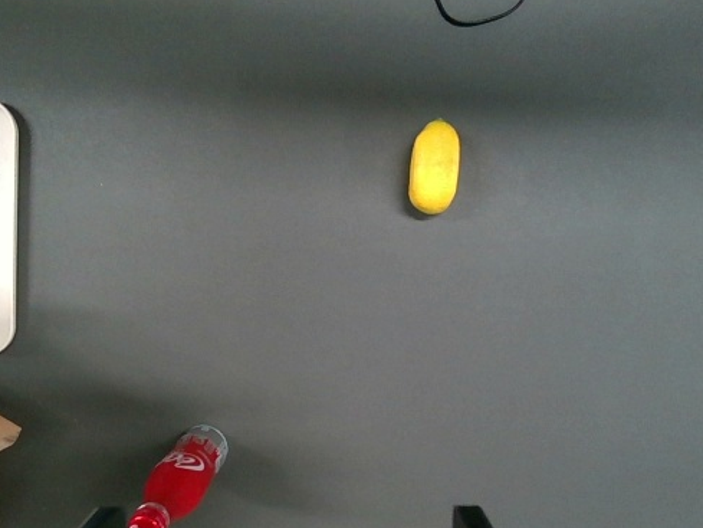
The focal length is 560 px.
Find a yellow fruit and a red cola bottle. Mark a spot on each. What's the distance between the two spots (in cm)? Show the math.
Yellow fruit: at (434, 167), depth ≈ 51.8 cm
Red cola bottle: at (180, 485), depth ≈ 48.5 cm
Difference across the image ≈ 36.9 cm
Depth difference = 51.8 − 48.5 = 3.3 cm
Total distance = √(difference across the image² + depth difference²) = √(36.9² + 3.3²) = 37.0 cm
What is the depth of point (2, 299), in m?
0.598
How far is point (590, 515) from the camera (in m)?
0.615
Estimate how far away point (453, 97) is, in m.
0.559
